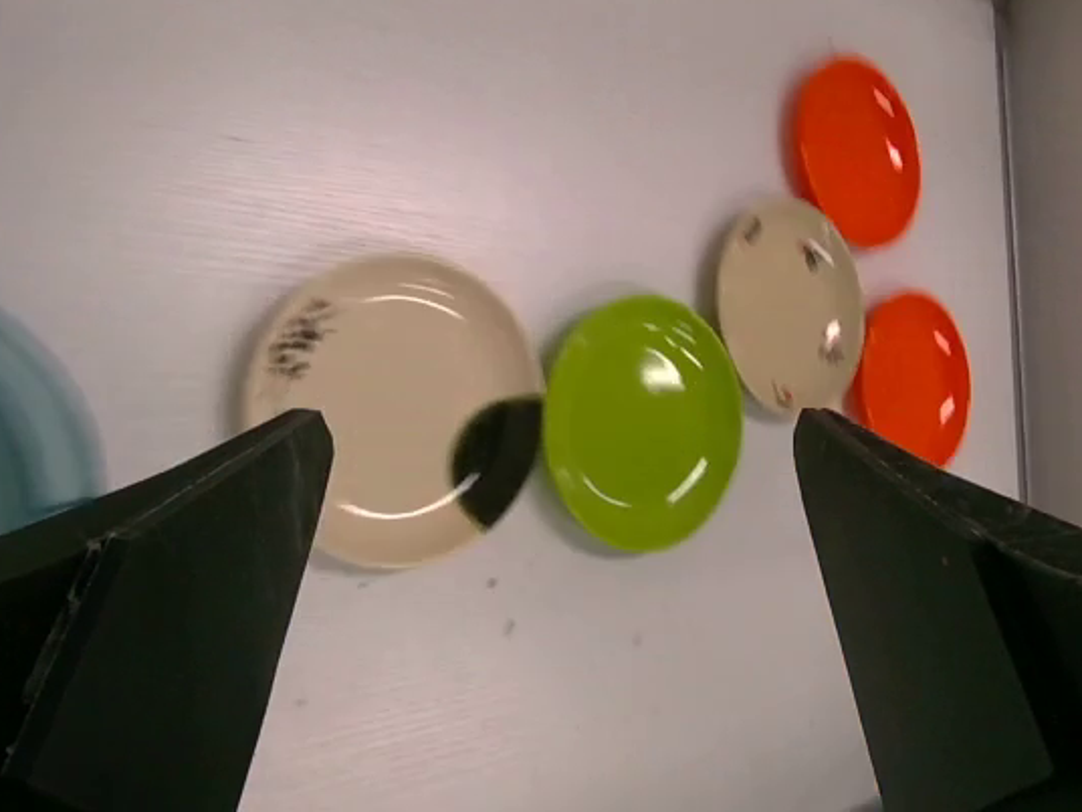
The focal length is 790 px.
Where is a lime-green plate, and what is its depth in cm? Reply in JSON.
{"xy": [644, 392], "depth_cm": 47.7}
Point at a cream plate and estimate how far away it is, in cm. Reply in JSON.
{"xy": [418, 368], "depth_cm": 39.8}
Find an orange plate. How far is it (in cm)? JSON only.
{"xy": [854, 150], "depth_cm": 61.8}
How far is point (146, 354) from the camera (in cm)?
32.9
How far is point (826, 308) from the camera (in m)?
0.588
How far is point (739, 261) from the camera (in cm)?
53.6
